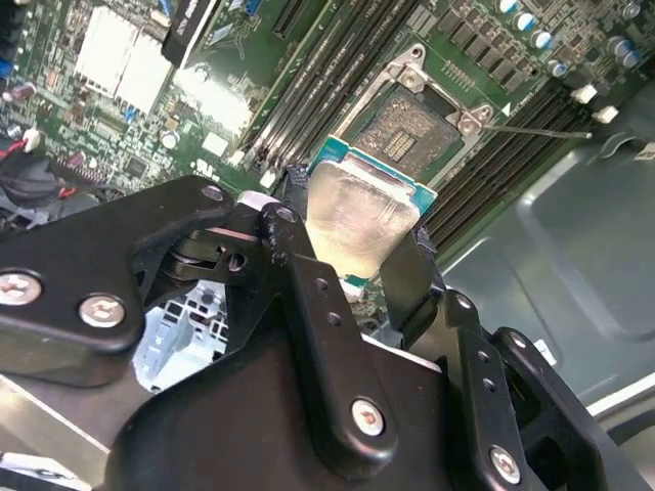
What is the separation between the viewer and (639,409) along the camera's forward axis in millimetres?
164

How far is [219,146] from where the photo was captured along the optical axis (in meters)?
0.259

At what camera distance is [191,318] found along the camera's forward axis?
333 mm

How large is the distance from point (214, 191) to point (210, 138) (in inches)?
6.51

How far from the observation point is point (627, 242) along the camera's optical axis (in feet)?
0.653

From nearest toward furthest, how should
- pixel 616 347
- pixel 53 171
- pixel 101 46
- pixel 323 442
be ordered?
pixel 323 442
pixel 616 347
pixel 101 46
pixel 53 171

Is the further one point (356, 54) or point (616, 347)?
point (356, 54)

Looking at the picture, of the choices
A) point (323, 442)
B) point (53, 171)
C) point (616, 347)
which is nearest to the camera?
point (323, 442)

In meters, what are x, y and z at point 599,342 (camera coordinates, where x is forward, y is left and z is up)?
(0.184, -0.125, -0.045)

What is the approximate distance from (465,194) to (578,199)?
0.217 ft

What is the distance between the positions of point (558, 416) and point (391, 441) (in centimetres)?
5.4

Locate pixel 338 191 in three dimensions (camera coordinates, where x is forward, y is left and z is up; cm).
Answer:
(14.0, -0.4, 1.8)

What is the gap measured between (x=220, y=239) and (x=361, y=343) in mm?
46

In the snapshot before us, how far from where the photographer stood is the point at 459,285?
28.7 cm

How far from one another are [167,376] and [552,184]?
0.282m

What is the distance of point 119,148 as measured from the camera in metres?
0.260

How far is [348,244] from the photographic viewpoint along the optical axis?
0.153 meters

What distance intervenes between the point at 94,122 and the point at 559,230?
0.953ft

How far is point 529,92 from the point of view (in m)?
0.236

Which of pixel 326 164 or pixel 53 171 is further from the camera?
pixel 53 171

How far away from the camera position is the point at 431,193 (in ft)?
0.470

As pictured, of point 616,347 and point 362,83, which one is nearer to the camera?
point 616,347

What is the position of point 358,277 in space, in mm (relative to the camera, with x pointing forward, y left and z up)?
(163, -13, -14)
